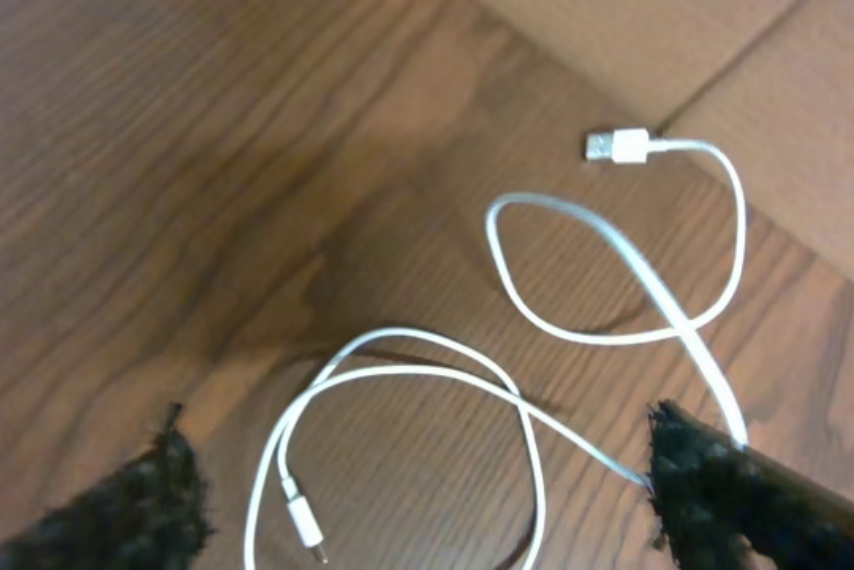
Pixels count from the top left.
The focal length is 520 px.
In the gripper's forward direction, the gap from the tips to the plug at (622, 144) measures 7.1 in.
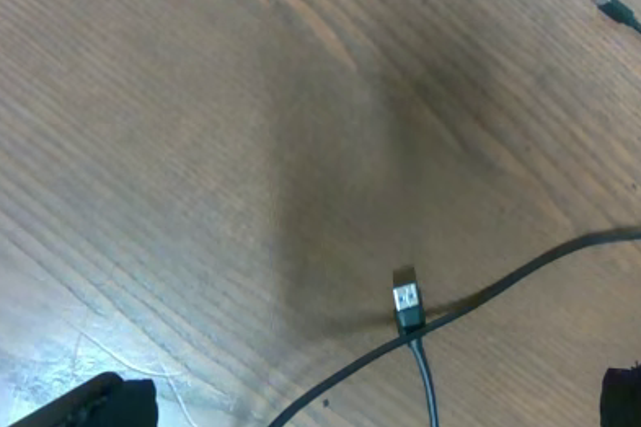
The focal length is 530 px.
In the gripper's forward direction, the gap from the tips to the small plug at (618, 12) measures 12.0 in.
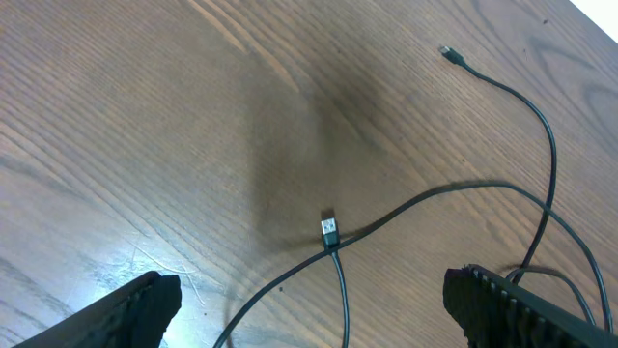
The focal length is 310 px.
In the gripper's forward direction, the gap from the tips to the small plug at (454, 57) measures 12.0 in.
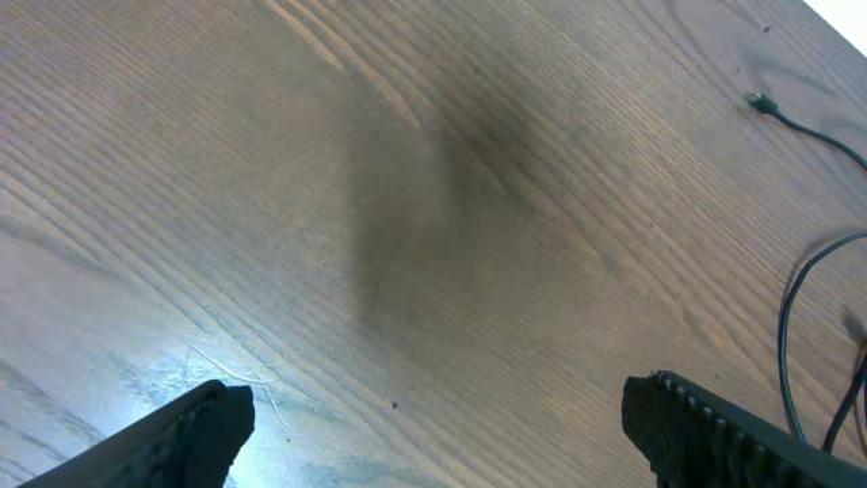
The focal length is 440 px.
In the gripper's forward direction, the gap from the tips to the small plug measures 12.8 in.
